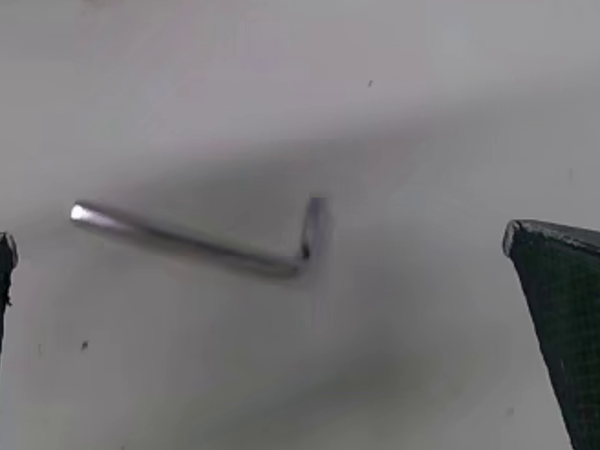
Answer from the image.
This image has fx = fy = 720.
Quick one: depth of the spot at [110, 17]? A rough figure will do. Use a full sentence. -> In camera coordinates, the spot at [110, 17] has a depth of 22 cm.
I need to know: is the spot at [216, 145] nearer the camera than the spot at [575, 273] is? -> no
How far from the camera would you say the spot at [289, 117] is? A rough figure will do. Use a full sentence. -> By my estimate, the spot at [289, 117] is 21 cm from the camera.
Quick one: depth of the spot at [396, 403]? A rough figure will do. Use a full sentence. -> From the viewpoint of this photo, the spot at [396, 403] is 16 cm away.
